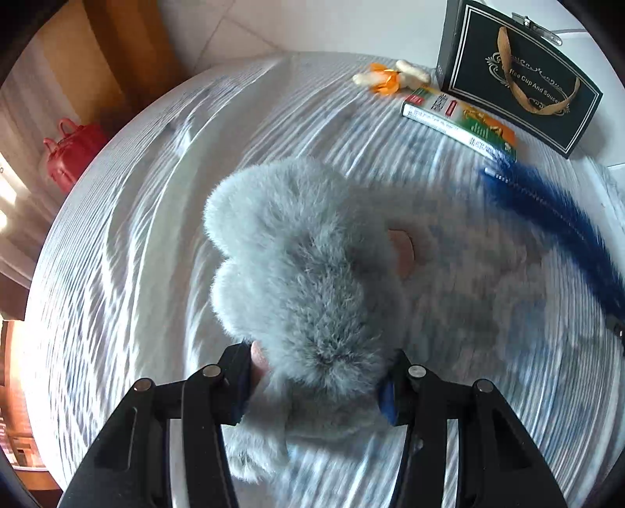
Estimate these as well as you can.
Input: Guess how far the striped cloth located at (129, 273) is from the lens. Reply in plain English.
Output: It's about 163 millimeters away.
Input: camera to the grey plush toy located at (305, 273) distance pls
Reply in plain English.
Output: The camera is 82 millimeters from the grey plush toy located at (305, 273).
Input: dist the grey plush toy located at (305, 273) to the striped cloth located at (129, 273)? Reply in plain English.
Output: Roughly 174 millimeters.
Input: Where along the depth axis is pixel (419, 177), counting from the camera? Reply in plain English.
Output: It's about 180 millimeters away.
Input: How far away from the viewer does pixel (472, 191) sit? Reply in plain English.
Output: It's about 172 millimeters away.
